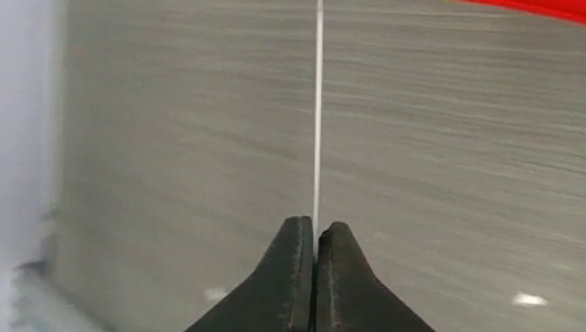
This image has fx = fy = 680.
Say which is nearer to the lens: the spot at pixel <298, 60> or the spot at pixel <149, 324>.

the spot at pixel <298, 60>

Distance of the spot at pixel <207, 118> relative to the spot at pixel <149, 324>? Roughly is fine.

21 cm

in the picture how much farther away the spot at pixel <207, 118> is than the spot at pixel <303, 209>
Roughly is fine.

8 cm

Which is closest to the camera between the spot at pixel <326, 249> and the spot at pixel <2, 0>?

the spot at pixel <326, 249>

